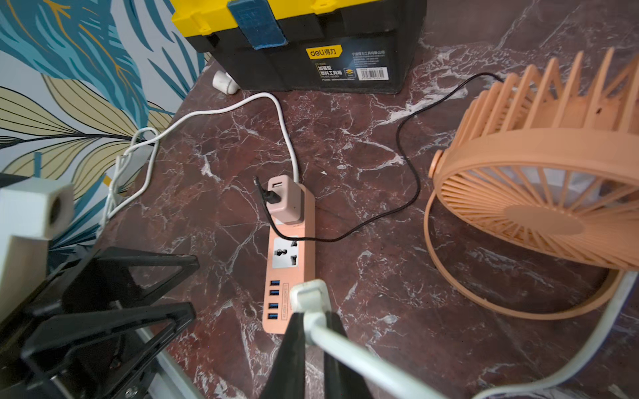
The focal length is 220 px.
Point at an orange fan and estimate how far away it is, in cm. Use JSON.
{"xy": [535, 173], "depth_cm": 11.6}
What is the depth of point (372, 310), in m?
0.232
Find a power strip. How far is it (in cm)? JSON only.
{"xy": [291, 255], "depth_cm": 25.9}
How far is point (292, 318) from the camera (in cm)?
9.0
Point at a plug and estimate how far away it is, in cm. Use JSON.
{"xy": [285, 209], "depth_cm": 23.4}
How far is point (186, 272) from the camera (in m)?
0.226
